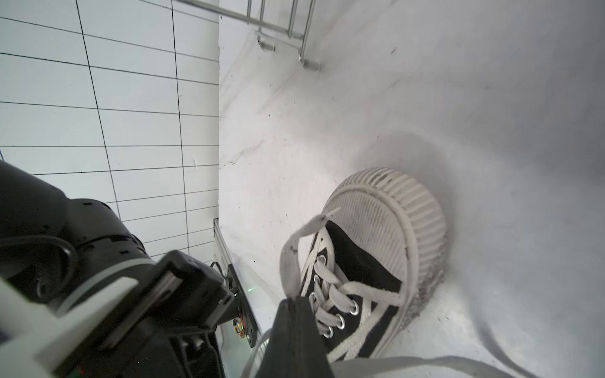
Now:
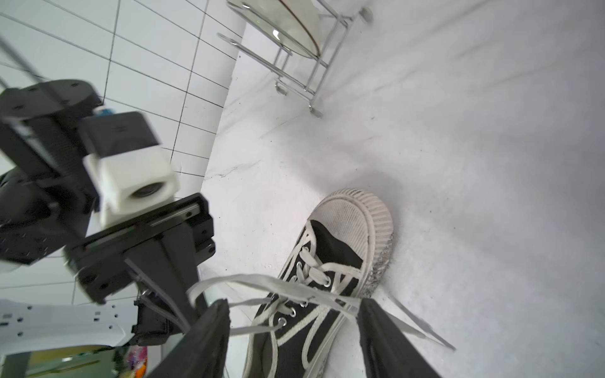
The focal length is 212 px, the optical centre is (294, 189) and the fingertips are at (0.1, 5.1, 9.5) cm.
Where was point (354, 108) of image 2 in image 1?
[363, 43]
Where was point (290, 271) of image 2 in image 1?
[308, 285]
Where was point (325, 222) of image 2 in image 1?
[341, 223]
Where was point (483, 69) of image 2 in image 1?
out of view
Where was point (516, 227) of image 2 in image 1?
out of view
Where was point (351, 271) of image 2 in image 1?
[385, 297]
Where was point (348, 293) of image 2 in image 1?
[385, 324]
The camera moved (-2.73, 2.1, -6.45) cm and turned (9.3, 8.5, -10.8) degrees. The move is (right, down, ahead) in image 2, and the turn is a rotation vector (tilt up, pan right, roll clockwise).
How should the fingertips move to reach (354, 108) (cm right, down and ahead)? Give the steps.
Match in image 1: (363, 43)
Lens distortion: small
Corrected for the turn = (363, 43) rotated by (-9.3, -8.5, 10.8) degrees = (345, 104)
Shift in x = 345 - 354 = -9 px, too small to triangulate
Estimated depth ~ 25.9 cm
Right of the camera ~ 7.4 cm
Down from the camera ~ -9.2 cm
From the fingertips = (right, down, depth) - fingertips = (7.4, -9.2, 25.9) - (0.1, 5.1, 9.5) = (7.3, -14.3, 16.4) cm
Between the fingers? no
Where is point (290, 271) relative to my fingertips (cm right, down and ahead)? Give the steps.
Match in image 1: (308, 285)
Lens distortion: small
Corrected for the turn = (308, 285) rotated by (-9.3, -8.5, 10.8) degrees = (253, 329)
Shift in y = 329 - 271 = 58 px
Pixels from centre = 329 - 189 = 140 px
Depth = (focal length * move down - pixels from centre * move ahead) / shift = (212 * 2.1 - 140 * (-6.45)) / 58 = (445.2 - (-903)) / 58 = 1348.2 / 58 = 23.2 cm
Right of the camera ~ -0.4 cm
Down from the camera ~ 8.4 cm
From the fingertips = (right, down, depth) - fingertips = (-0.4, 8.4, 23.2) - (0.1, 5.1, 9.5) = (-0.5, 3.3, 13.7) cm
Between the fingers? no
